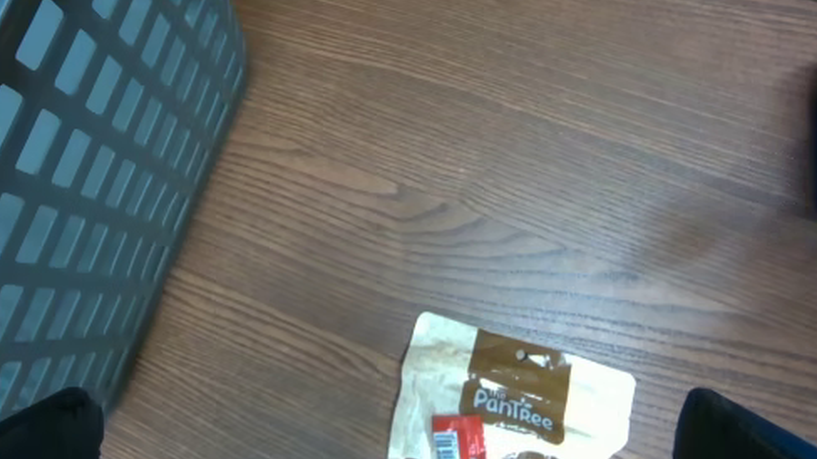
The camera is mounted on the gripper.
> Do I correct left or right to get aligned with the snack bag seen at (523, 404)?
Looks like right.
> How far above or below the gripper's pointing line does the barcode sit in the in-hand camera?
Move 210 millimeters down.
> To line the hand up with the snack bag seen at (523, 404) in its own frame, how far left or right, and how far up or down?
You'd move 97 millimeters to the right and 196 millimeters down.
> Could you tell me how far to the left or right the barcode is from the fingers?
45 millimeters to the right, more or less.
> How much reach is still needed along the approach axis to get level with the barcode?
191 millimeters.
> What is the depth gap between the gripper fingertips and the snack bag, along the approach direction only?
Roughly 206 millimeters.
